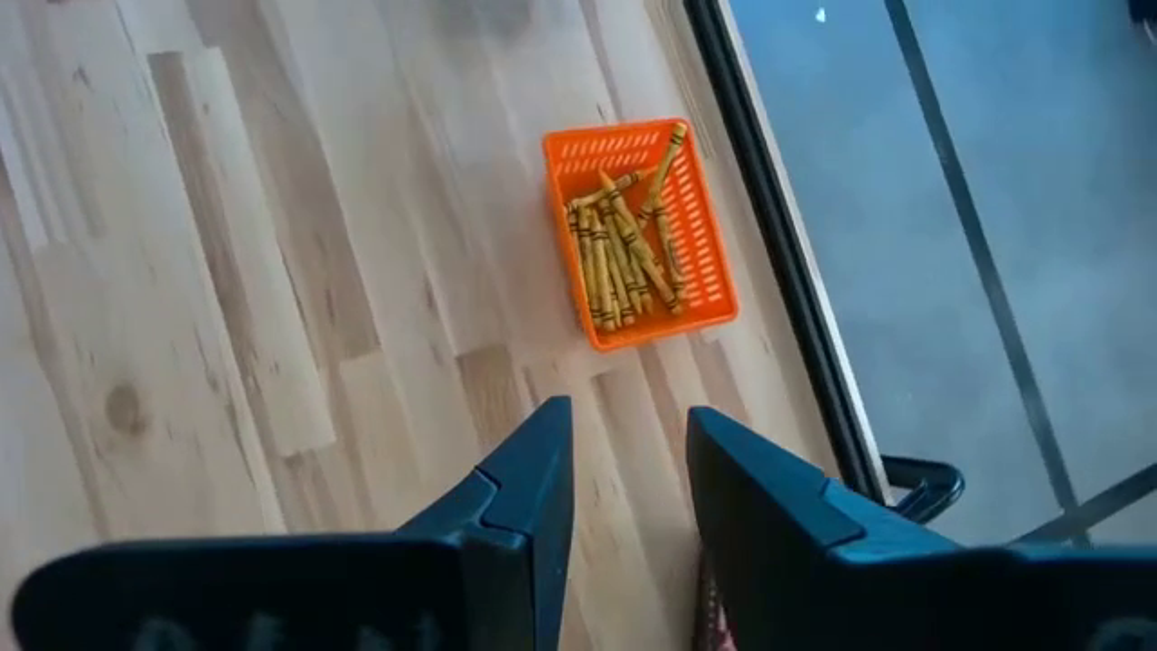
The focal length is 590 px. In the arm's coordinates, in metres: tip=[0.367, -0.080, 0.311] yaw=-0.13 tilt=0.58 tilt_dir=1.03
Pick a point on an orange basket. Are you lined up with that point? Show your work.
Orange basket: at (637, 232)
Where the gripper would land: (485, 426)
Offset right in the picture ≈ 0.109 m
Offset up in the picture ≈ 0.146 m
Picture right, in the arm's axes = (cos(yaw), sin(yaw)) = (cos(-0.13), sin(-0.13)) = (0.992, -0.130)
Picture up, in the arm's axes = (-sin(yaw), cos(yaw)) = (0.130, 0.992)
Move = offset right * picture right + offset up * picture up = 0.109 * (0.992, -0.130) + 0.146 * (0.130, 0.992) = (0.127, 0.131) m
Goal = tip + move = (0.367, -0.080) + (0.127, 0.131) = (0.494, 0.051) m
Distance to move = sqrt(0.127^2 + 0.131^2) = 0.182 m
Lined up (within 0.02 m)? 0.182 >= 0.02, so no
